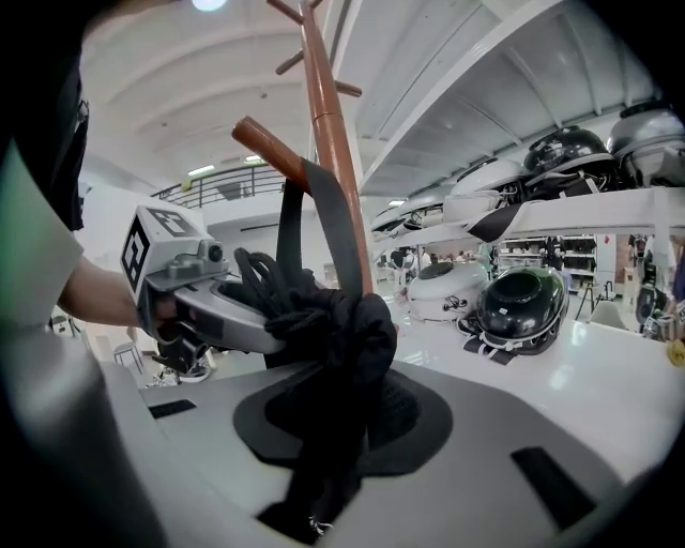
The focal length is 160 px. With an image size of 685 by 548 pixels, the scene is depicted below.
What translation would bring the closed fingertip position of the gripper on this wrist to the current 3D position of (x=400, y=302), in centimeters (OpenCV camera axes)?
(40.9, 13.1, 101.2)

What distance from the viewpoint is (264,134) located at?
0.081 metres

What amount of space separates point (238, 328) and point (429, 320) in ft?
2.638

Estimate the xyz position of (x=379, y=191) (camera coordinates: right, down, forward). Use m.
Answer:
(0.265, -0.650, 1.137)

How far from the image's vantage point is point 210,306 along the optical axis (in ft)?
0.364

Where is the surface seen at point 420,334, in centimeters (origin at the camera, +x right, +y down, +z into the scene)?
(33.6, 25.8, 66.5)

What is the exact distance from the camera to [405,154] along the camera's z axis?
2.155 feet

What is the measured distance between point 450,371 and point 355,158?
5.594 feet

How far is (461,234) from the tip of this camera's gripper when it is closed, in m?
0.425

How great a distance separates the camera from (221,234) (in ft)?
12.037

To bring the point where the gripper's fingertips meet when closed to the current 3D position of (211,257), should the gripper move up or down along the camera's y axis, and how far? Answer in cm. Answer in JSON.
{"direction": "up", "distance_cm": 7.5}

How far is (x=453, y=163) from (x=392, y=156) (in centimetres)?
44.8

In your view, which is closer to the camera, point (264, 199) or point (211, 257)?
point (211, 257)

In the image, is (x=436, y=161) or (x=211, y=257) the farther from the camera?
(x=436, y=161)

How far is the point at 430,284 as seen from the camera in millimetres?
724

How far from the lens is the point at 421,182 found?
1058 mm

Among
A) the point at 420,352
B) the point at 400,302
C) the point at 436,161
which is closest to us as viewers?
the point at 420,352

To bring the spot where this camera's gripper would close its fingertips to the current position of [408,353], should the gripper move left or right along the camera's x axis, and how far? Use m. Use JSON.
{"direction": "right", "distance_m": 0.247}

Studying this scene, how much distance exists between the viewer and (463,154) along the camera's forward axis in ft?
2.135

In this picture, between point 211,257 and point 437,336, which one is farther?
point 437,336

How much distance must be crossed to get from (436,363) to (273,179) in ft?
16.246

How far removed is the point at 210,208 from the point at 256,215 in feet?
4.115

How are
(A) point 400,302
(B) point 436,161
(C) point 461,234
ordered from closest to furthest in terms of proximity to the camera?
(C) point 461,234 < (B) point 436,161 < (A) point 400,302

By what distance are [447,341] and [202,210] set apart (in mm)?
5094

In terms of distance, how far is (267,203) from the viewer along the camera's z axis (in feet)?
11.912

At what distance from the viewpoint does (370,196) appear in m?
1.230

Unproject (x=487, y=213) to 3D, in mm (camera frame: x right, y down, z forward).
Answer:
(307, -136, 270)
